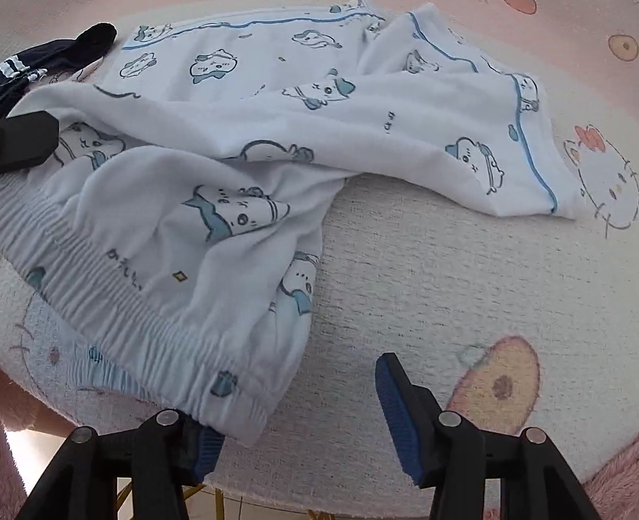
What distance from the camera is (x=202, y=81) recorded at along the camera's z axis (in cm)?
19.5

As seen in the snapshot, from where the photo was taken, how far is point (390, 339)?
0.457 ft

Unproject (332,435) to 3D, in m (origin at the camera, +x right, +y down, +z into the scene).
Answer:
(0.007, 0.080, 0.125)

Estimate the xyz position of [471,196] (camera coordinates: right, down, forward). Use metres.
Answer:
(0.085, -0.037, 0.156)

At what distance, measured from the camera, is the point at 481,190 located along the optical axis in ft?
0.52

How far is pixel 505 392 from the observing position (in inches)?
5.07

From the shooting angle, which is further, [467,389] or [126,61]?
[126,61]

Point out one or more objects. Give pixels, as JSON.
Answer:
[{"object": "dark navy garment", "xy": [49, 60]}, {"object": "shorts", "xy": [234, 155]}]

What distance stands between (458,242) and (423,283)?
0.03 meters

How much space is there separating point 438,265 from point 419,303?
0.91 inches

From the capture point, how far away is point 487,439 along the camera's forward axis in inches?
2.93

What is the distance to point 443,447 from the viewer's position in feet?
0.24

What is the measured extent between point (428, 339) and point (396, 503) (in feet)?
0.28

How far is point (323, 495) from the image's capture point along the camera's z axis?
115 millimetres

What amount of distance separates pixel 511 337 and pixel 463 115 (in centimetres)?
13.8

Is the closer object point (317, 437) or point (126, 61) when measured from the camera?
point (317, 437)

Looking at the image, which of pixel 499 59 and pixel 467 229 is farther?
pixel 499 59

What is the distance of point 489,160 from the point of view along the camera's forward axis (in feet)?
0.54
